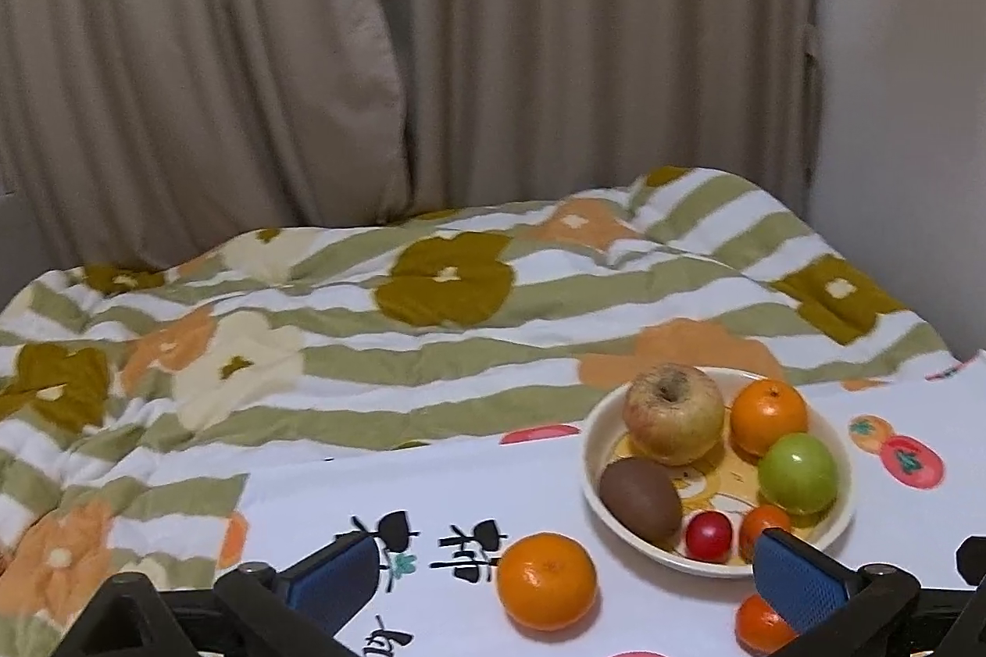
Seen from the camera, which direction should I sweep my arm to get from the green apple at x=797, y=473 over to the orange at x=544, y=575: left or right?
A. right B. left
B.
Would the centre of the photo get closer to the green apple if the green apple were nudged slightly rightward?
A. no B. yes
A.
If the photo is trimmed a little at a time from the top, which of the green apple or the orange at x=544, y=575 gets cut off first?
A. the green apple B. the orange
A.
